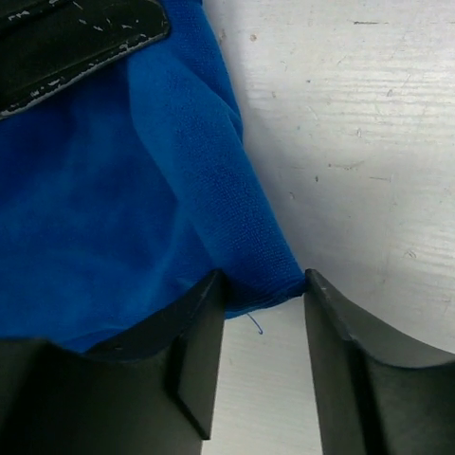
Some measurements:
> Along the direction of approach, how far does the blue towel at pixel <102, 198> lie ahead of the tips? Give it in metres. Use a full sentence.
The axial distance from the jaws to the blue towel at pixel <102, 198> is 0.046m.
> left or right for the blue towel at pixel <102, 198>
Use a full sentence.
To grasp the blue towel at pixel <102, 198>, the jaws have to slide left.
